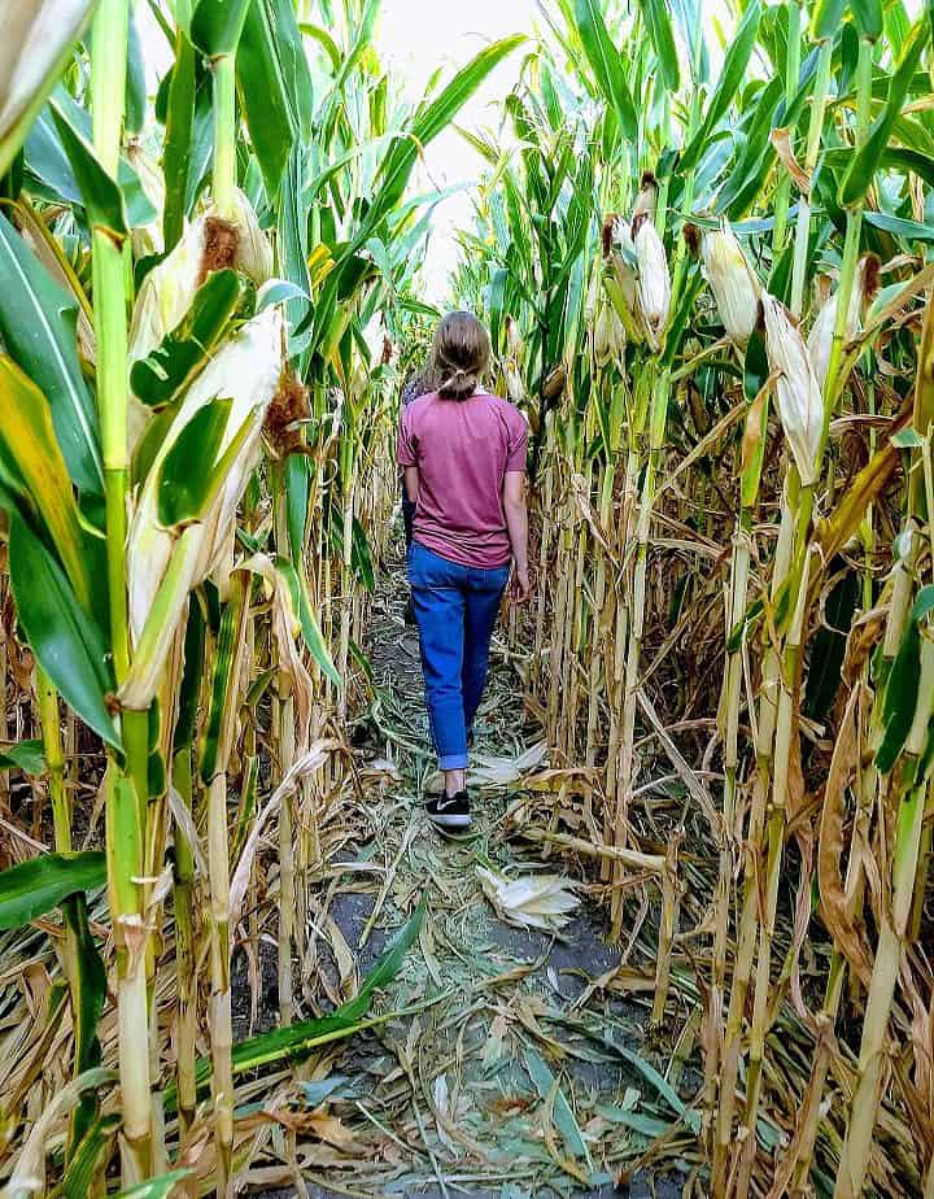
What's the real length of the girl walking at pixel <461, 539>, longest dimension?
1.56 meters.
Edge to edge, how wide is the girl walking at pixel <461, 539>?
0.34 meters.
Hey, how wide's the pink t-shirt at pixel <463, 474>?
0.50 meters.
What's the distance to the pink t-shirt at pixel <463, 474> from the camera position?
3.33 meters.
